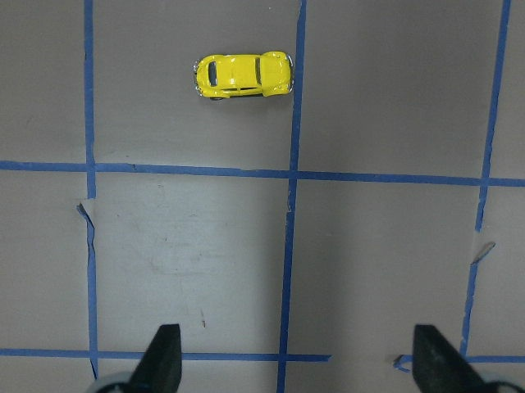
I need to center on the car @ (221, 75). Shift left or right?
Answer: left
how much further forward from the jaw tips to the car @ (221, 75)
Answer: 272 millimetres
